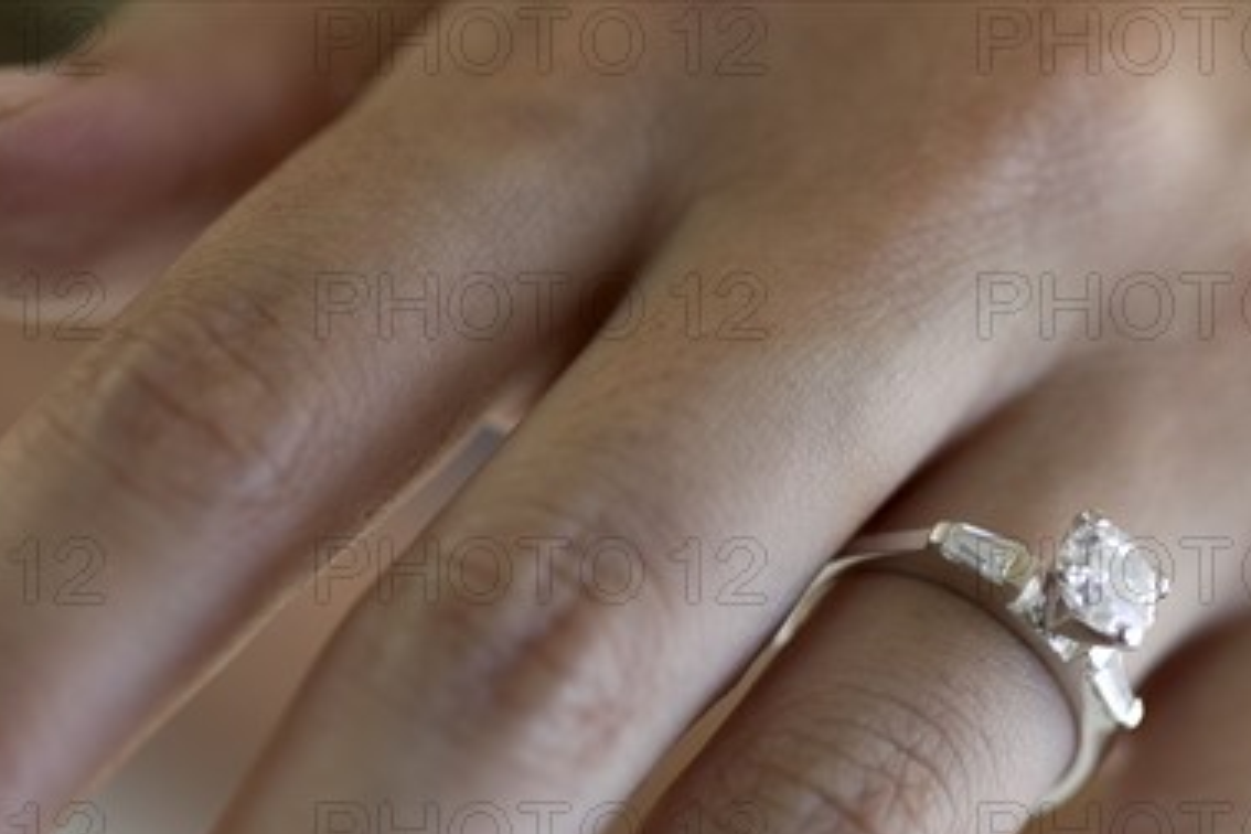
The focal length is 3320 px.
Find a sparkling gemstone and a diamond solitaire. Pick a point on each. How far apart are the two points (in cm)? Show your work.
Sparkling gemstone: pixel (1107, 580), depth ≈ 17.4 cm
Diamond solitaire: pixel (1037, 610), depth ≈ 17.3 cm
Offset across the image ≈ 0.4 cm
Depth offset = 17.4 − 17.3 = 0.1 cm
Distance = √(offset across the image² + depth offset²) = √(0.4² + 0.1²) = 0.4 cm
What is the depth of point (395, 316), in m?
0.168
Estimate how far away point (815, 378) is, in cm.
16.9
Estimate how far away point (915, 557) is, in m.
0.173
